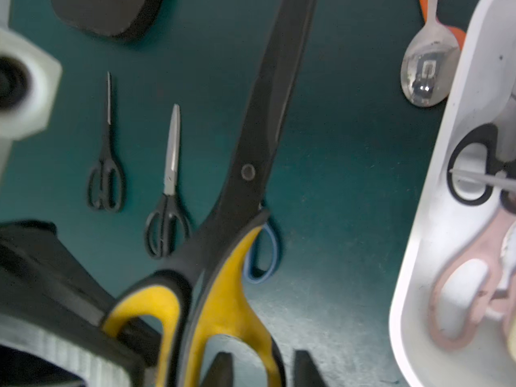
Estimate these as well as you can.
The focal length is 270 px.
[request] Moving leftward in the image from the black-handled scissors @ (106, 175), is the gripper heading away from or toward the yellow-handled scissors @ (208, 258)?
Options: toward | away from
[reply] away from
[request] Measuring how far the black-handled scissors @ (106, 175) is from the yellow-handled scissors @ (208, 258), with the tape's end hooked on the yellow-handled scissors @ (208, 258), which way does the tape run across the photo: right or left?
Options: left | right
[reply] left
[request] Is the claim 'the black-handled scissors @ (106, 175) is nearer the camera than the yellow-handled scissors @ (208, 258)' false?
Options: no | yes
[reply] yes
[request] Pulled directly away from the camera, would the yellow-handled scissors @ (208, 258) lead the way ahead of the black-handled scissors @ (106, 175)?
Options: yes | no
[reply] no
